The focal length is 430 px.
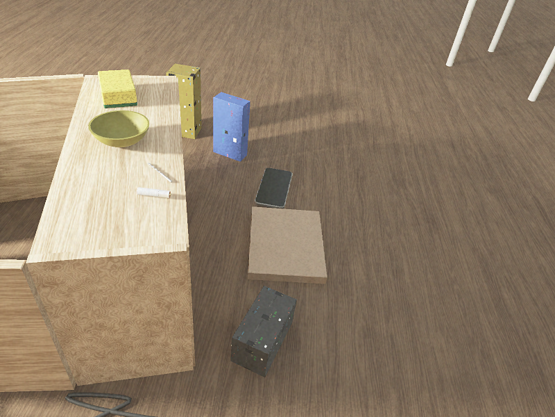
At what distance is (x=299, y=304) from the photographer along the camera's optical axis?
824mm

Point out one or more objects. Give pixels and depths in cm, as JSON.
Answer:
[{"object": "battery", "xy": [153, 192], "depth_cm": 58.4}, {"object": "phone", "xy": [273, 188], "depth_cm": 107.9}, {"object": "box", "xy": [263, 331], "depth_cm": 68.7}]

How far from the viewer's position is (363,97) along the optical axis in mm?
1556

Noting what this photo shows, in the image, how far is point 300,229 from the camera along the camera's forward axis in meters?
0.956

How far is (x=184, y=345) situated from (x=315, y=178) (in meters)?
0.619

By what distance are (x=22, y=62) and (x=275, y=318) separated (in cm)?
138.8

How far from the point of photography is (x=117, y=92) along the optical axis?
0.749 meters

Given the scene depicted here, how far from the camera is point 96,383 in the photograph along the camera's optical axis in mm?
669

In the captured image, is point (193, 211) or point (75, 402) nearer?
point (75, 402)

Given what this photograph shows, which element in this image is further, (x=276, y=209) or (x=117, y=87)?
(x=276, y=209)

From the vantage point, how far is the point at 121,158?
652mm

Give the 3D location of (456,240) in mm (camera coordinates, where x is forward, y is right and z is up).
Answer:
(1008, 423, -76)

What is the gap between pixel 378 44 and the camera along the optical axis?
2020 millimetres

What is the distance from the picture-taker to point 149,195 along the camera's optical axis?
586 mm

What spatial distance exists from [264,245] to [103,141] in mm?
396

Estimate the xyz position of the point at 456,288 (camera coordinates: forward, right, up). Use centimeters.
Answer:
(89.5, 37.7, -16.7)

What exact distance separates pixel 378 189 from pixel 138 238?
2.476ft

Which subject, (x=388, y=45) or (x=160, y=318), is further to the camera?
(x=388, y=45)
